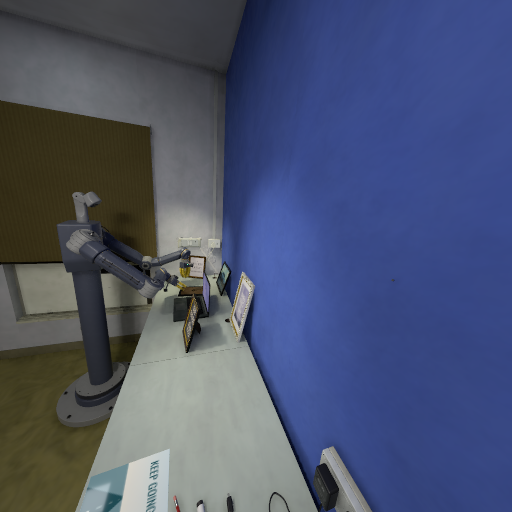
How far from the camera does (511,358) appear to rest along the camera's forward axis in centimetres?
22.2

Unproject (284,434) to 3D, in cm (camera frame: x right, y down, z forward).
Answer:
(10.2, 64.1, 69.7)

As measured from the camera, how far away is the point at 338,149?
47.3 centimetres

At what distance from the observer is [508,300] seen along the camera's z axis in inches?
8.78

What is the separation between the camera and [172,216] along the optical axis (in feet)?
6.55

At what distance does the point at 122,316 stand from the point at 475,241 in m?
2.59

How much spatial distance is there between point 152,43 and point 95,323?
2.20m

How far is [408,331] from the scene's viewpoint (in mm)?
326

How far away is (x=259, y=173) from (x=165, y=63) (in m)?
1.63

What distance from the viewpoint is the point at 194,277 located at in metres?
2.12

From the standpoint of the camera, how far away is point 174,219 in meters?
2.01

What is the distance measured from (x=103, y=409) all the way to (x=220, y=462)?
1359 millimetres

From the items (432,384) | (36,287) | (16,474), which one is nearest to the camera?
(432,384)

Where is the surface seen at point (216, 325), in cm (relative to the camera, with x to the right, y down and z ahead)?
(-26.6, 46.8, 130.8)

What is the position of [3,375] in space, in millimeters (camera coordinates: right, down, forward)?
(-2171, 1027, 1669)

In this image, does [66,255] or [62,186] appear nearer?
[66,255]

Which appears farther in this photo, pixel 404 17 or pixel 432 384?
pixel 404 17

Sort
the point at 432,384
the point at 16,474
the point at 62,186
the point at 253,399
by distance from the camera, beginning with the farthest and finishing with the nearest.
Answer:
the point at 62,186, the point at 16,474, the point at 253,399, the point at 432,384

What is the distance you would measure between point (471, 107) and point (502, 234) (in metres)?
0.17

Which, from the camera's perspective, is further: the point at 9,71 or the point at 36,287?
the point at 36,287

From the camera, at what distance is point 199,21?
1330 mm

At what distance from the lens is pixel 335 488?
436 millimetres

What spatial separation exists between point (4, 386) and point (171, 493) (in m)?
2.12
